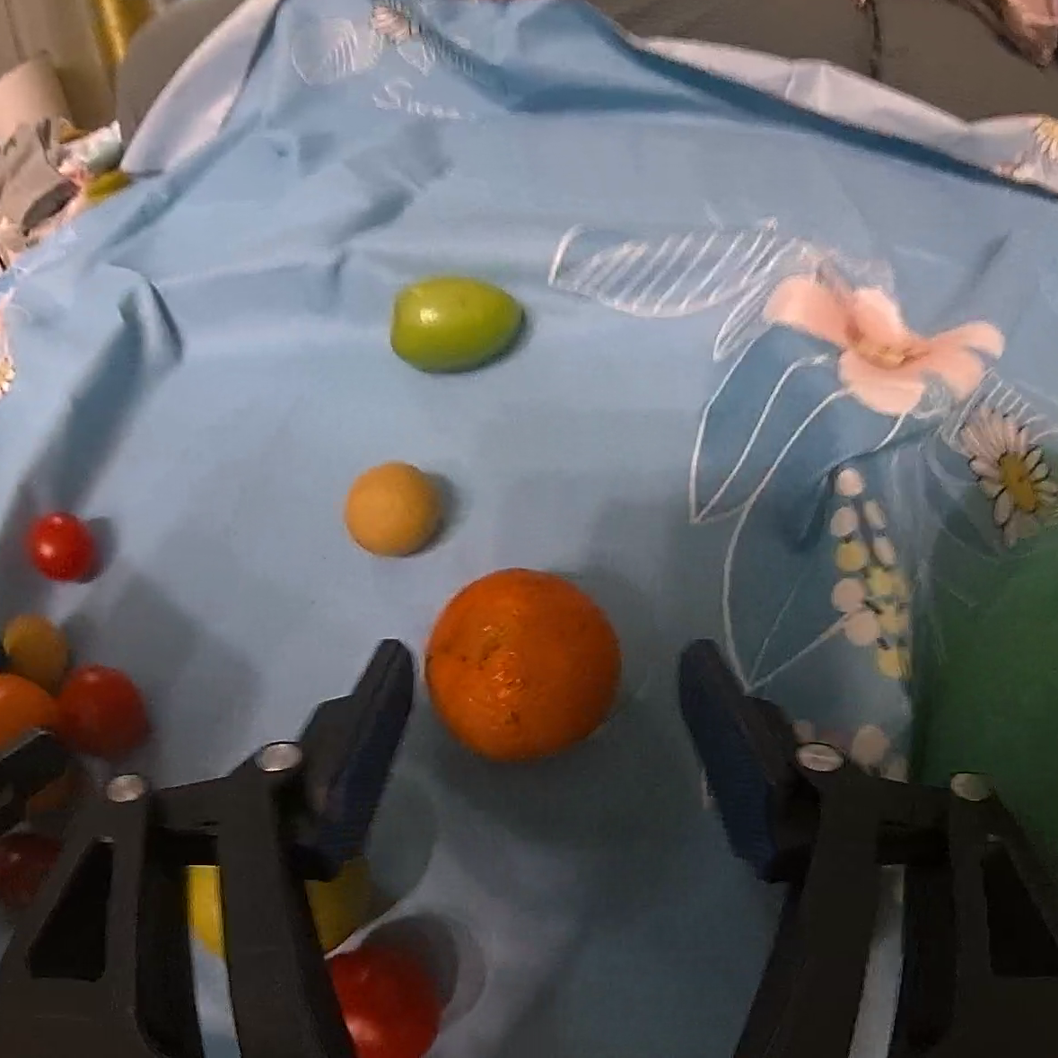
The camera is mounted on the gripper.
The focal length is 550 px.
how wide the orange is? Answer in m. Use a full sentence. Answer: The span of the orange from edge to edge is 0.039 m.
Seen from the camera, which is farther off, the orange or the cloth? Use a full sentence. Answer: Depth comparison of the orange and the cloth: the farther is the cloth.
